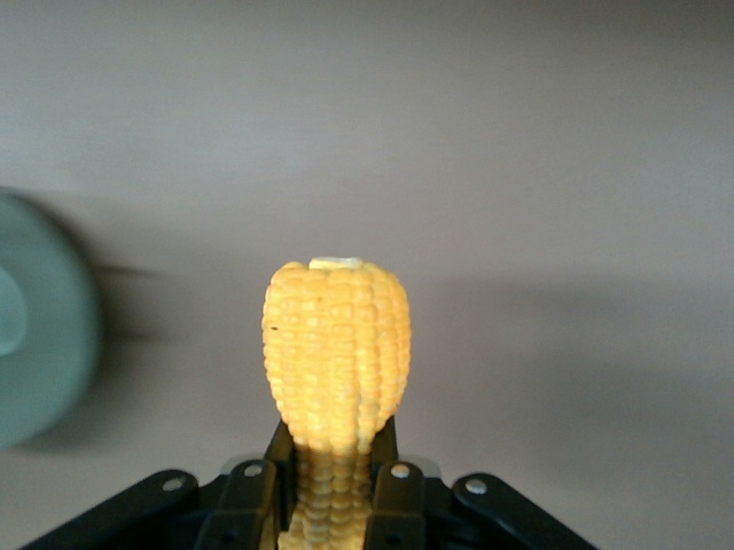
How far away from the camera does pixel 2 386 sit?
0.33 metres

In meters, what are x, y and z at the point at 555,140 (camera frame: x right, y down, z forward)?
(0.145, -0.107, 0.345)

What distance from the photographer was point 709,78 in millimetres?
321

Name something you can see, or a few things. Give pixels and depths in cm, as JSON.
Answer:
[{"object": "corn", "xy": [338, 344], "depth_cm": 12.7}]

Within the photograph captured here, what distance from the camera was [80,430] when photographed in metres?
0.47

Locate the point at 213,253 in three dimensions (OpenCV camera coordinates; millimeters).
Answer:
(-144, -21, 410)

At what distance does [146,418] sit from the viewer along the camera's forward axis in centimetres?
45.4

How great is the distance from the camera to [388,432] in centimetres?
14.0

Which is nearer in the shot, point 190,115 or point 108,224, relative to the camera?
point 190,115

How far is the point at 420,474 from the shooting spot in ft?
0.38

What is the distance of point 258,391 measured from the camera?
42.7 cm

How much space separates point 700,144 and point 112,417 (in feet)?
1.93

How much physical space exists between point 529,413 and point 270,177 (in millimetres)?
307

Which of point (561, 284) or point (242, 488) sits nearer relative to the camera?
point (242, 488)

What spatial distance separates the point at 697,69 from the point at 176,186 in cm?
43.1

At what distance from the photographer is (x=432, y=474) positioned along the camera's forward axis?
0.38 meters

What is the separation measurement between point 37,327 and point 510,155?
0.40 metres

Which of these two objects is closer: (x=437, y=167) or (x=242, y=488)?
(x=242, y=488)
